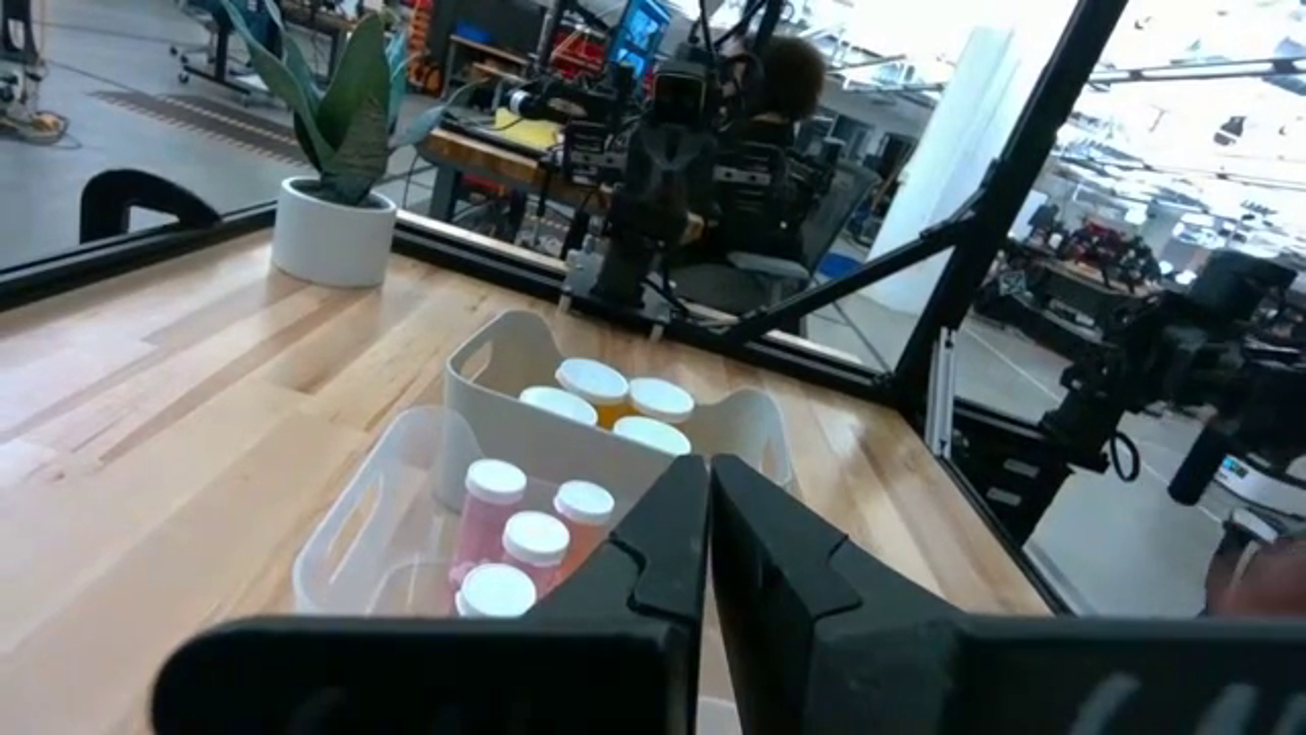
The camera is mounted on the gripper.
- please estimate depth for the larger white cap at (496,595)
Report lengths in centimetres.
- Depth: 23.8 centimetres.
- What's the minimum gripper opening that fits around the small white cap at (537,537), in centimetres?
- Somewhere near 2.8 centimetres.
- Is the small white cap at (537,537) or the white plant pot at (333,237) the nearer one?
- The small white cap is in front.
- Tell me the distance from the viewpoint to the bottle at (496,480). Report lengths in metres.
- Around 0.309 metres.
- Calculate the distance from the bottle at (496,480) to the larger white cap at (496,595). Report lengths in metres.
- ~0.078 metres
